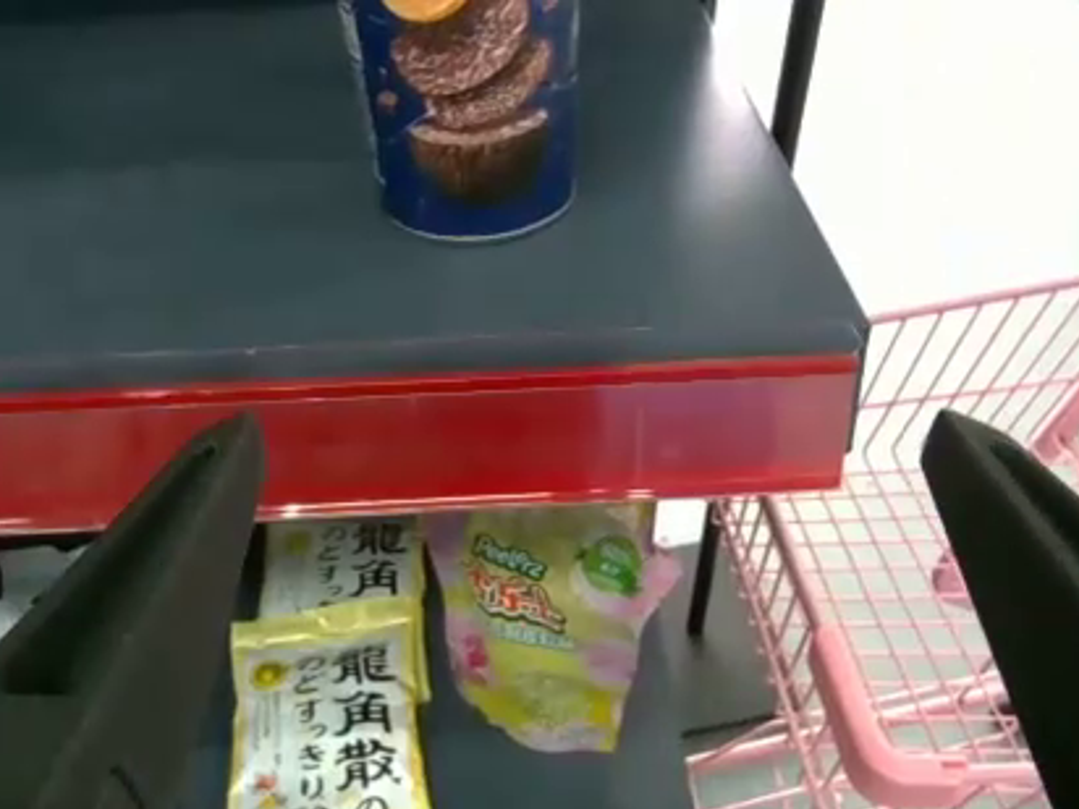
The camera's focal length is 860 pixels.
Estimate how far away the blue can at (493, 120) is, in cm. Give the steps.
Physical span ≈ 6.4 cm
Edge pixels: (370, 120), (572, 120)
Span in pixels = 572 - 370 = 202 px
Distance from the camera = focal length * physical span / span in pixels = 860 * 6.4 / 202 = 27.2 cm
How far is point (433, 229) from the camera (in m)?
0.285
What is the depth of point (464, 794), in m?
0.506
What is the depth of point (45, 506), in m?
0.253
